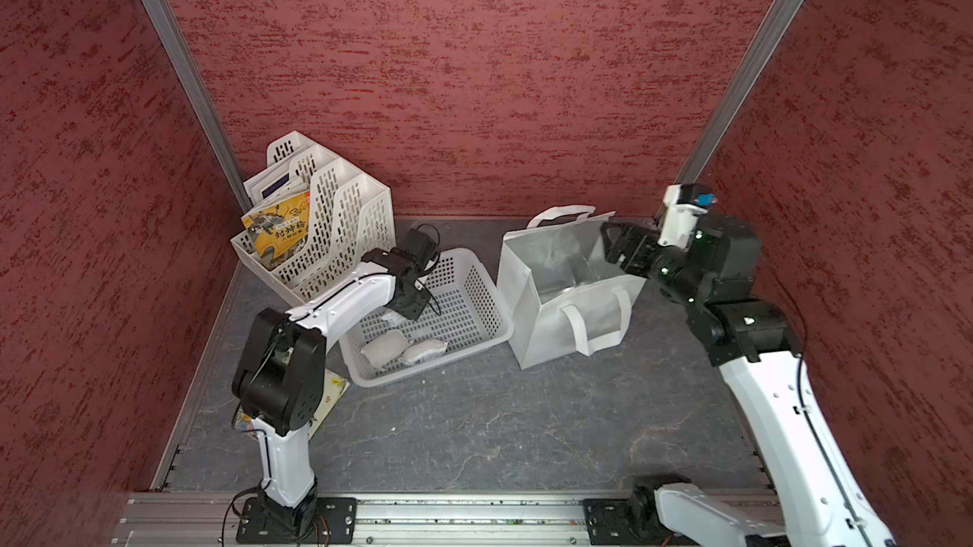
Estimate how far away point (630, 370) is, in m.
0.942
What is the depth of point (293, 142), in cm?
104.6
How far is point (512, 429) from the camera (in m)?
0.864
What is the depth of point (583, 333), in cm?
76.1
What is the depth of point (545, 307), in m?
0.757
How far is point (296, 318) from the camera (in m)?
0.527
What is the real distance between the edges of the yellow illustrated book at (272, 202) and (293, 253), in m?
0.151
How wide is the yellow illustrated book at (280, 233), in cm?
14.2
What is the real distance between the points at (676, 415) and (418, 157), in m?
0.833
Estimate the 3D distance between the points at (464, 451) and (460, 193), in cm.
67.0
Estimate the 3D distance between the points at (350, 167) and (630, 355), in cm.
76.8
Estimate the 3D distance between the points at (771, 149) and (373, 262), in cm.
84.3
